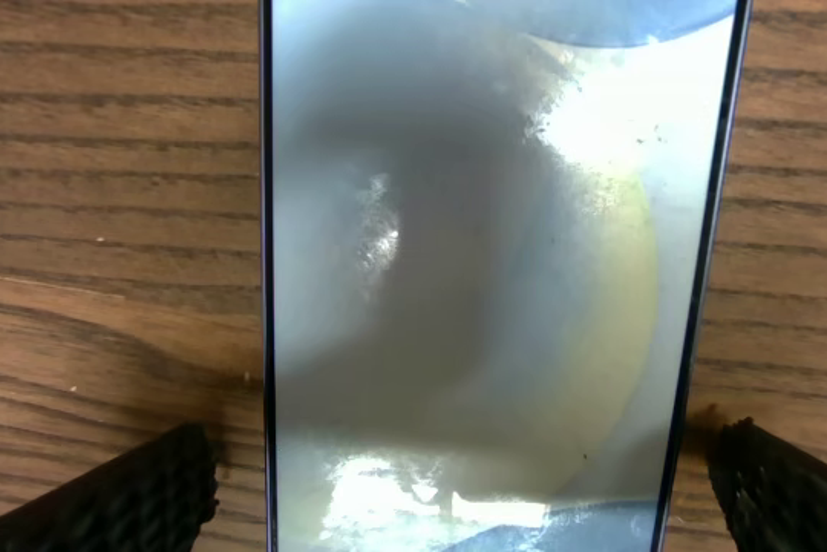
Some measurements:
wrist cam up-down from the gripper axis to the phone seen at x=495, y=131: up 2.2 in
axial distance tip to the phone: 0.8 in
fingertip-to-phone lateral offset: right 0.3 in
